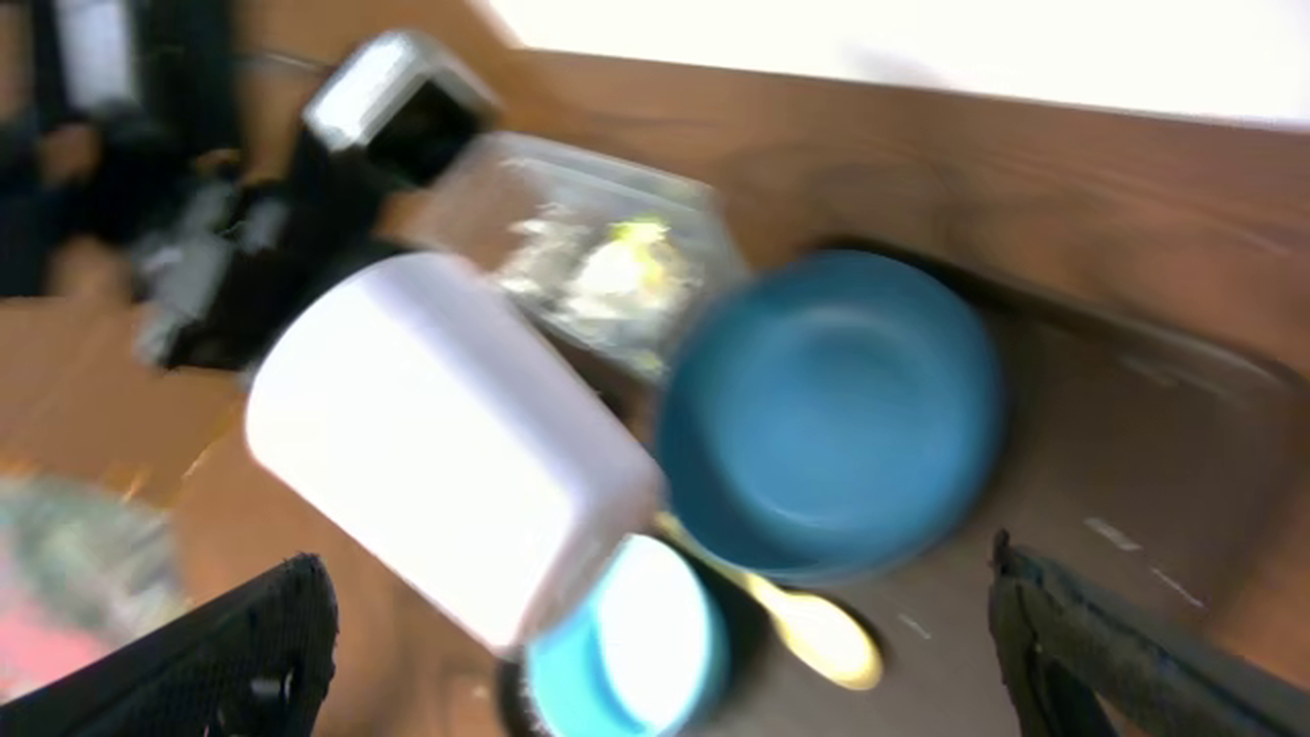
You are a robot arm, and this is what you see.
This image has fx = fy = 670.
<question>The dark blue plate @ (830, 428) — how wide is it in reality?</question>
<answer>About 20.2 centimetres</answer>
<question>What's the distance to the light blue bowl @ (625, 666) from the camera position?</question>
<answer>About 40.8 centimetres</answer>
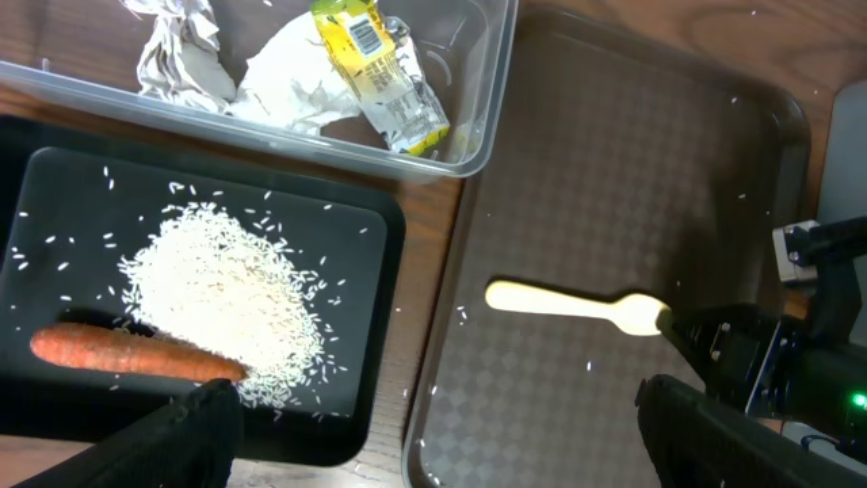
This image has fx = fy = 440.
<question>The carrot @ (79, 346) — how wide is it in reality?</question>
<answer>About 2.3 centimetres</answer>
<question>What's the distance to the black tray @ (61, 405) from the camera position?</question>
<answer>About 29.6 centimetres</answer>
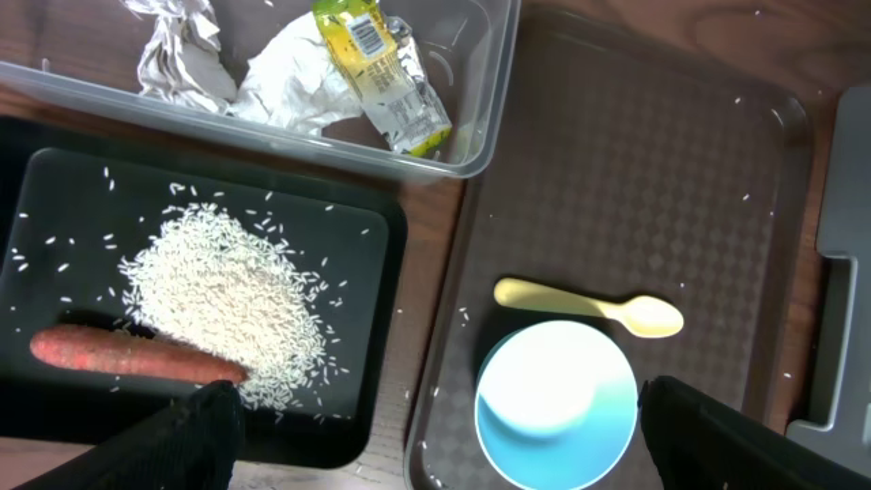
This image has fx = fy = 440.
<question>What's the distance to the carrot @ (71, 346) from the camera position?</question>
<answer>About 28.0 centimetres</answer>
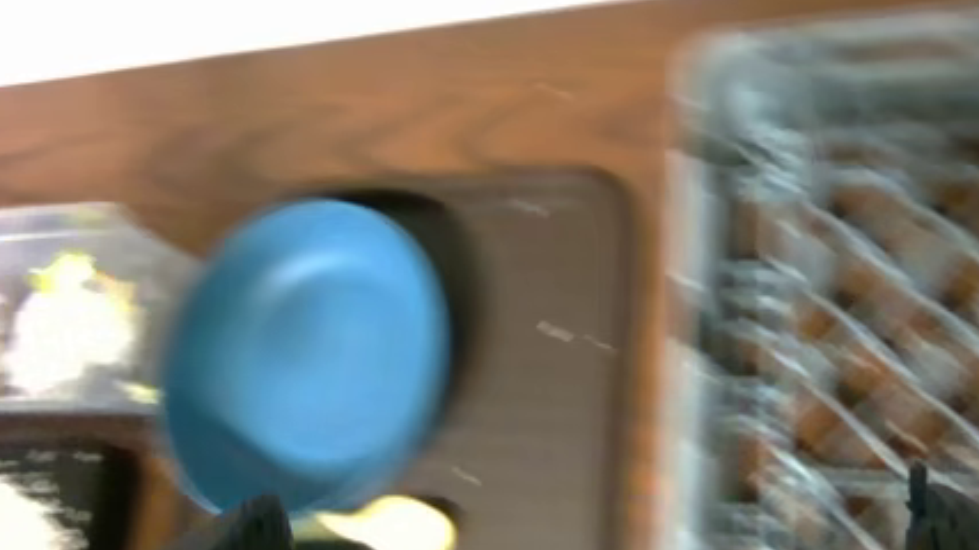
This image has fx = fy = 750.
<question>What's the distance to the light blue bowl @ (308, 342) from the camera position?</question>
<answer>About 50.6 centimetres</answer>
